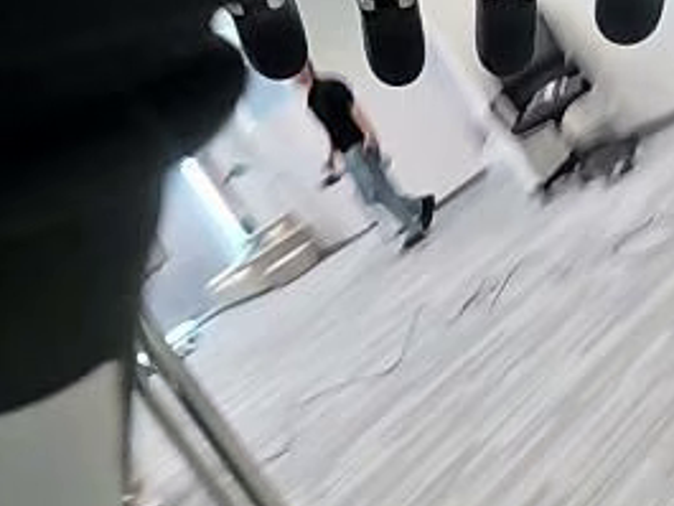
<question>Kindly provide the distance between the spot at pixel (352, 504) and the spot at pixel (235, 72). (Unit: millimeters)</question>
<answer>approx 1627 millimeters</answer>
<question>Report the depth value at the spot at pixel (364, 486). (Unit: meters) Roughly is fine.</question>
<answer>It's 1.66 meters away.</answer>
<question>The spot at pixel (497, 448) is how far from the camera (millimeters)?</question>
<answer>The depth is 1456 millimeters.</answer>
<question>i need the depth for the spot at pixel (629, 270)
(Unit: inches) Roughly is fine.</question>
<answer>It's about 72 inches away.</answer>
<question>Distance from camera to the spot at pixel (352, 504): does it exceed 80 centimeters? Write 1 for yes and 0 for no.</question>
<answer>1</answer>
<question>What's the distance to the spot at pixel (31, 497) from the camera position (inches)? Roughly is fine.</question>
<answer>The camera is 3 inches from the spot at pixel (31, 497).</answer>
